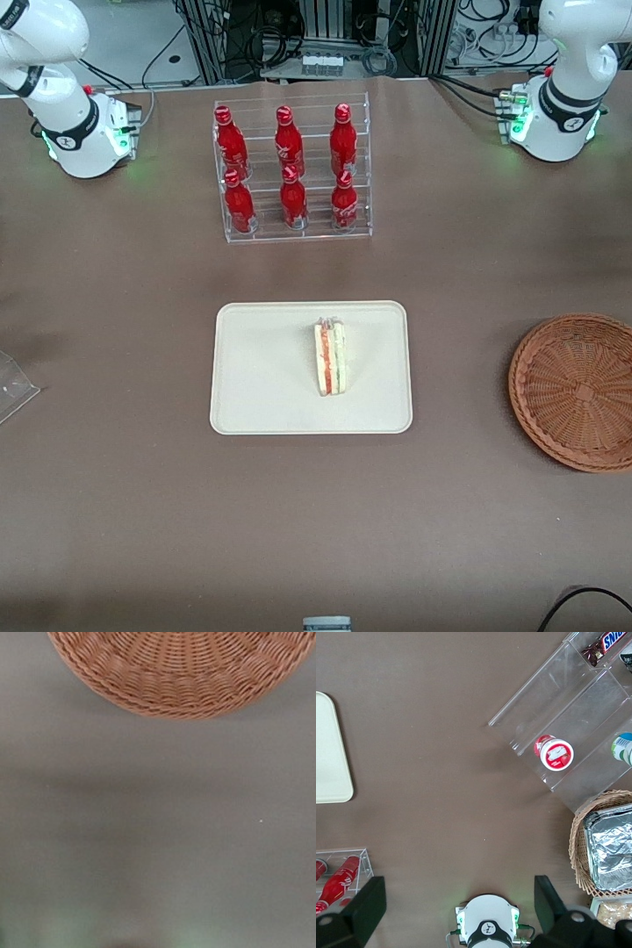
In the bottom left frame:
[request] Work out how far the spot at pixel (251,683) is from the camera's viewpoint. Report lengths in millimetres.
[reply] 517 mm
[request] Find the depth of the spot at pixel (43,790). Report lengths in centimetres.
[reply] 61.8 cm
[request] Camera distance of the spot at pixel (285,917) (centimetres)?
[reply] 67.9 cm
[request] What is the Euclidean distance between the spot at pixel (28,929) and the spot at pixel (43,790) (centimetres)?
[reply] 23.5 cm
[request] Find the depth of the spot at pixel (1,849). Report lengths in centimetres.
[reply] 65.9 cm
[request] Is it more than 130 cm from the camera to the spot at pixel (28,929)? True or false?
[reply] false
